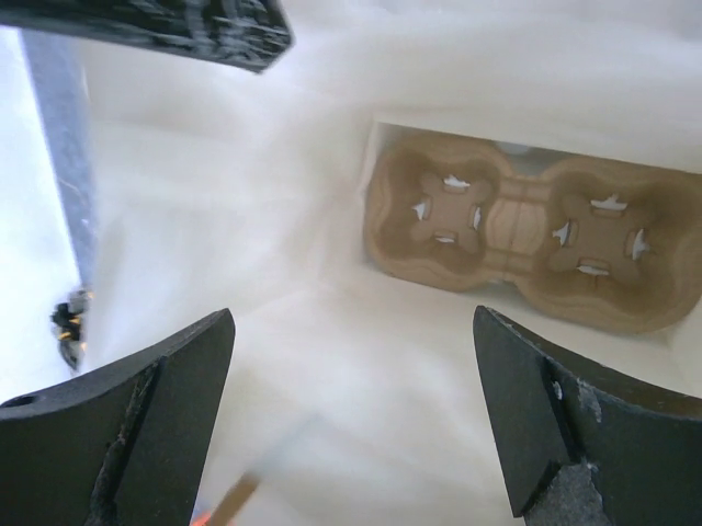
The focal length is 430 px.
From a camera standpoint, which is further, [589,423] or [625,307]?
[625,307]

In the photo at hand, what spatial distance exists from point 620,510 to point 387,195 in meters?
0.260

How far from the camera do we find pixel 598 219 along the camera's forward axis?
11.73 inches

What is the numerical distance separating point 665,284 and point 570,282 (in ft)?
0.172

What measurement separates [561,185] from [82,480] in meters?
0.284

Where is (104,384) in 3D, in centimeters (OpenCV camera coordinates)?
(-5.0, 2.4, 8.4)

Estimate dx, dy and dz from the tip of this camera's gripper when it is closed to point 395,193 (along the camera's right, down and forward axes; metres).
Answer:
(0.029, -0.070, 0.164)

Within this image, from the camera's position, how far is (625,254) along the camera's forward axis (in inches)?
11.54

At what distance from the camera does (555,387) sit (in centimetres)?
8.8

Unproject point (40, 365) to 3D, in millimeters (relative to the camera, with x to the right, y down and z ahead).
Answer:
(-420, 134, 563)

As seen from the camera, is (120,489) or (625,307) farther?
(625,307)

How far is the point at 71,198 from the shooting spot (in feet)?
1.845

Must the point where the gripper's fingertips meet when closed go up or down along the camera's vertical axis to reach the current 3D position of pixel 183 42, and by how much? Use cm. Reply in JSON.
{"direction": "up", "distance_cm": 6.3}

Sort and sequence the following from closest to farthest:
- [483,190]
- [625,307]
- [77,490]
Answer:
[77,490], [625,307], [483,190]

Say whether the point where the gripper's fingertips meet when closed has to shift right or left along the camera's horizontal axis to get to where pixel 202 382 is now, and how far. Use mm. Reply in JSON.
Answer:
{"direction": "left", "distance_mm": 42}

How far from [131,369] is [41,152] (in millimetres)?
621

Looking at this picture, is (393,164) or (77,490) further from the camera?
(393,164)

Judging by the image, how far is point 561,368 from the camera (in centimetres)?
9.0

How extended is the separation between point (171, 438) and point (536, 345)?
9.0 cm

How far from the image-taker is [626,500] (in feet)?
0.219

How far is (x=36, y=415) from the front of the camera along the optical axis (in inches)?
2.51

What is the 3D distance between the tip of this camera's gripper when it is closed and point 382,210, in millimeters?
177

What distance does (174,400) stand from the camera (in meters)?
0.102

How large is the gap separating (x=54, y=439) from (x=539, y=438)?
0.092 metres

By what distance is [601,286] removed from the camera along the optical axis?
0.281 meters

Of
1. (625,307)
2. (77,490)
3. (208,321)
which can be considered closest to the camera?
(77,490)

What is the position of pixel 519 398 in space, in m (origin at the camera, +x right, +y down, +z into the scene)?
(0.041, 0.033, 0.107)
